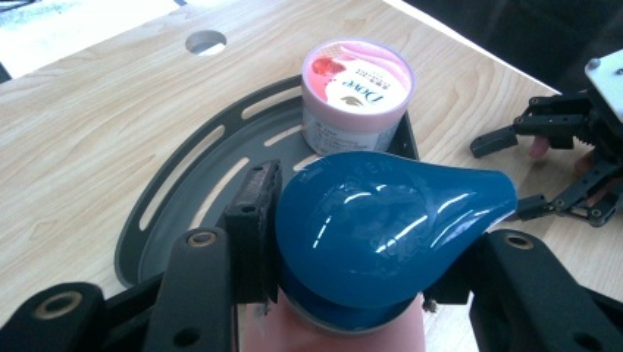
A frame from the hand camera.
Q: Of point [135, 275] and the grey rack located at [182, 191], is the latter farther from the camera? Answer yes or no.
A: Yes.
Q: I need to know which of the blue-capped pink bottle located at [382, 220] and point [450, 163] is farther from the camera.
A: Point [450, 163] is the farther one.
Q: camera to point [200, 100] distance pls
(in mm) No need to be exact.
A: Around 340 millimetres.
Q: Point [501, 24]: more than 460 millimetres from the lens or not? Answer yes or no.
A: Yes.
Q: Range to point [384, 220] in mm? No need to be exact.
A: Somewhere near 74 millimetres.
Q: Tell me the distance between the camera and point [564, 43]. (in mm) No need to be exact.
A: That's 999 millimetres.
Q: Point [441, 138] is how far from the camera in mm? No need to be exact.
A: 332 millimetres.
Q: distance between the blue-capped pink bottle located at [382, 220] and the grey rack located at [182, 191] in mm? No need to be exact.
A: About 238 millimetres apart.
